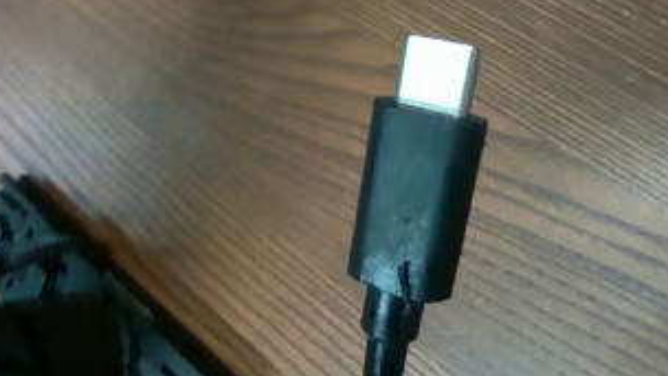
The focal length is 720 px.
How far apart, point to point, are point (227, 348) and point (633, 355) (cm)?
about 23 centimetres
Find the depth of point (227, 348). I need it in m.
about 0.42 metres
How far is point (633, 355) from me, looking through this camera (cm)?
about 30 centimetres
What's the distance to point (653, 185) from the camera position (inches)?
about 12 inches
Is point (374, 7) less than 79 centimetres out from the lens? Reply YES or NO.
YES
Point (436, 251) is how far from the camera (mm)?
about 86 millimetres
